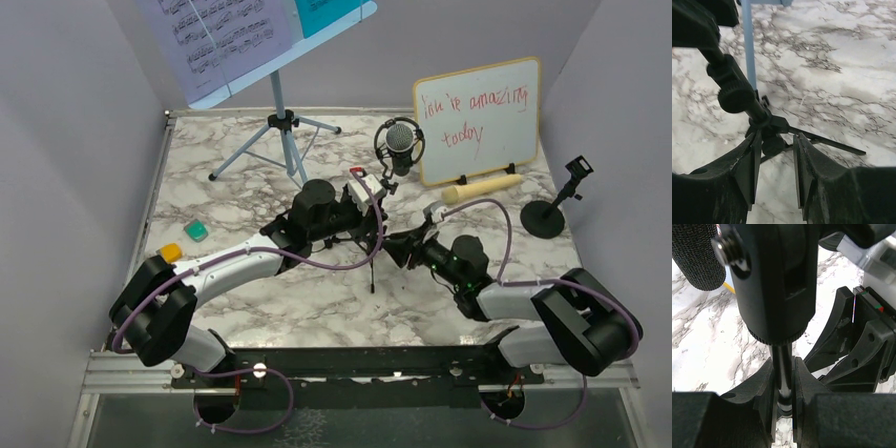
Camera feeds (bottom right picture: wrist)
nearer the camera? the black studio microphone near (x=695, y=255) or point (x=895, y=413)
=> Going with point (x=895, y=413).
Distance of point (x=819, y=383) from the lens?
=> That's 3.5 inches.
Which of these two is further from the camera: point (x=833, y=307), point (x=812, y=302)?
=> The more distant is point (x=833, y=307).
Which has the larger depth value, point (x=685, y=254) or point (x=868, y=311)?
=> Point (x=868, y=311) is the more distant one.
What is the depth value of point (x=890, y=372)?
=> About 7.2 inches from the camera.
